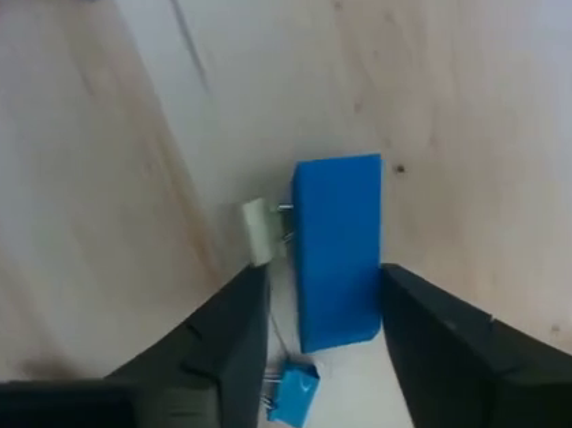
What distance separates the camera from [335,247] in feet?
0.308

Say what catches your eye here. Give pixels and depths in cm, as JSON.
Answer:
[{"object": "blue binder clip", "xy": [337, 247], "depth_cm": 9.4}]

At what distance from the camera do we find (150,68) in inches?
3.54

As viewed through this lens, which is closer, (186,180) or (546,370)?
(546,370)

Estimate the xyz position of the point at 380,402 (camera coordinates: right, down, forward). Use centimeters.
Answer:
(2.5, 5.0, 11.7)

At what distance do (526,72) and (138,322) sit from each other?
0.347 ft

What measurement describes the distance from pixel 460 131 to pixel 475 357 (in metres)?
0.056

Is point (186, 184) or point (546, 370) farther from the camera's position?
point (186, 184)

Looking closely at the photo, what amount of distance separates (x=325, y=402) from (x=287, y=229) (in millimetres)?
48

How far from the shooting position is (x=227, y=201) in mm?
98

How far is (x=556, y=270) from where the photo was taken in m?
0.114

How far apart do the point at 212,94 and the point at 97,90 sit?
2.3cm

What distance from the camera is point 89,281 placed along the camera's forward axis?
3.89 inches

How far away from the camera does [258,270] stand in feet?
0.322

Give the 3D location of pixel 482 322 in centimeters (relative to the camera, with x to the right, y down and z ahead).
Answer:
(3.4, 1.9, 7.5)

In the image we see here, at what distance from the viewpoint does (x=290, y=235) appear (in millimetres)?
102

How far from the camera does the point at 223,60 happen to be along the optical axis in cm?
9.1
